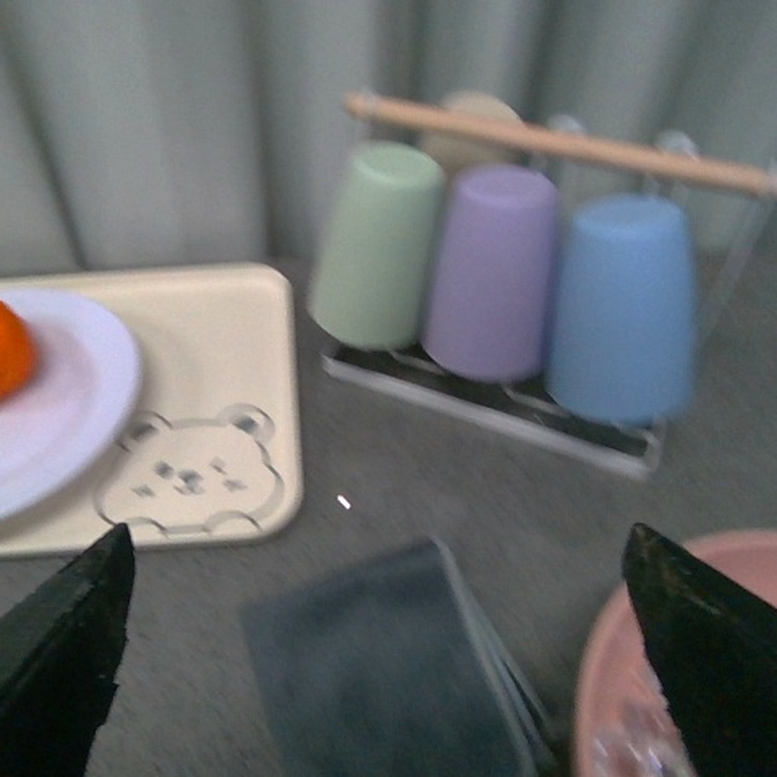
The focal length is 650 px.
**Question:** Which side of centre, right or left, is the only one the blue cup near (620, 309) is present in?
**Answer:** right

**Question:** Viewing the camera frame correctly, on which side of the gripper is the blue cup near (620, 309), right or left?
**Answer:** right

